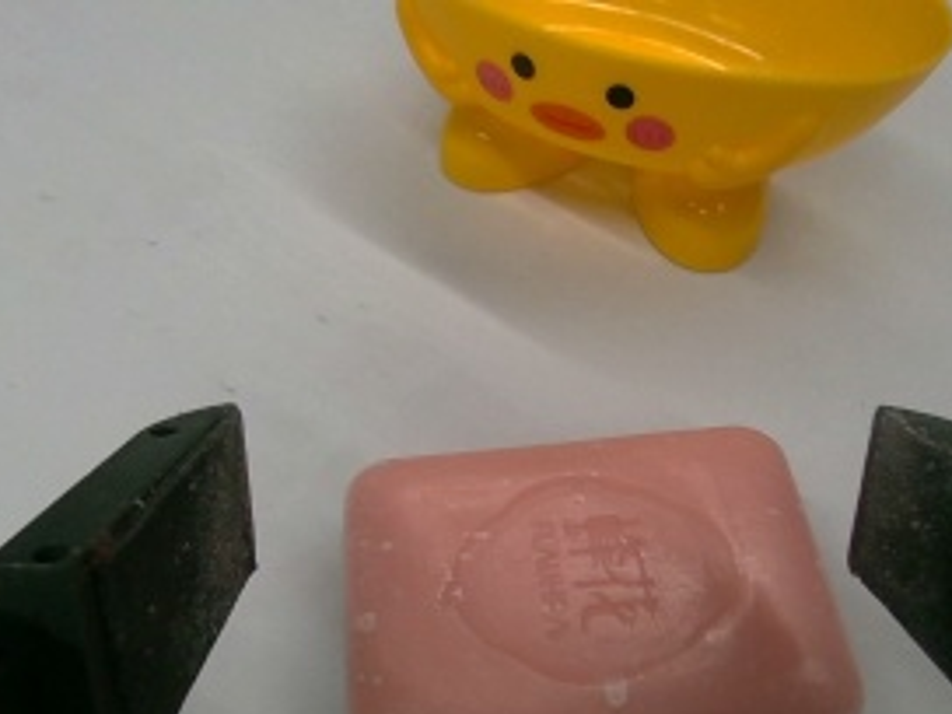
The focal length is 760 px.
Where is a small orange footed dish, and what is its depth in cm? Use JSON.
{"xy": [698, 92], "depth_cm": 14.1}
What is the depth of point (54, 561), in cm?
6.6
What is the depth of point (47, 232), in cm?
19.3
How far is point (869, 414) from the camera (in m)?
0.17
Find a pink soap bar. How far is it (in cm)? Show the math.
Location: (589, 607)
Edges: (353, 635), (822, 578)
Apparent size = √((822 - 353)² + (635 - 578)²) = 472 px
Actual size ≈ 7.3 cm
Depth = focal length · actual size / apparent size = 760 · 7.3 / 472 = 11.8 cm
